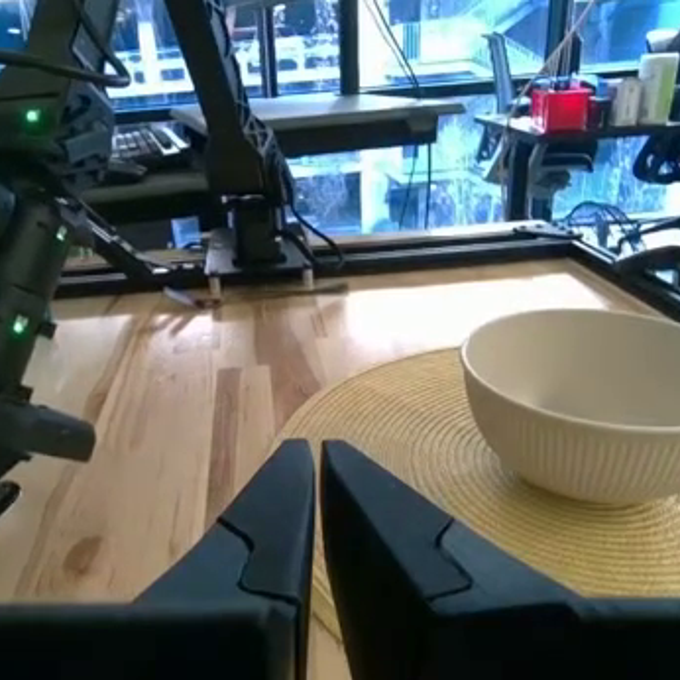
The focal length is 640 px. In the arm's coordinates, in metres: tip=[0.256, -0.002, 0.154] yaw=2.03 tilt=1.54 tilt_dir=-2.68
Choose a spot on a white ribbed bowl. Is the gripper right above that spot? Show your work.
White ribbed bowl: pixel (618, 399)
Going straight down, the gripper lands: below the image
Error right in the image ~ 0.200 m
Error up in the image ~ 0.263 m
Image right, in the arm's axes = (cos(yaw), sin(yaw)) = (cos(2.03), sin(2.03)) = (-0.443, 0.896)
Image up, in the arm's axes = (-sin(yaw), cos(yaw)) = (-0.896, -0.443)
Move = error right * image right + error up * image up = 0.200 * (-0.443, 0.896) + 0.263 * (-0.896, -0.443) = (-0.324, 0.063) m
Target = tip + move = (0.256, -0.002) + (-0.324, 0.063) = (-0.068, 0.061) m
Distance to move = sqrt((-0.324)**2 + 0.063**2) = 0.330 m
Lined up (within 0.02 m)? 0.330 >= 0.02, so no
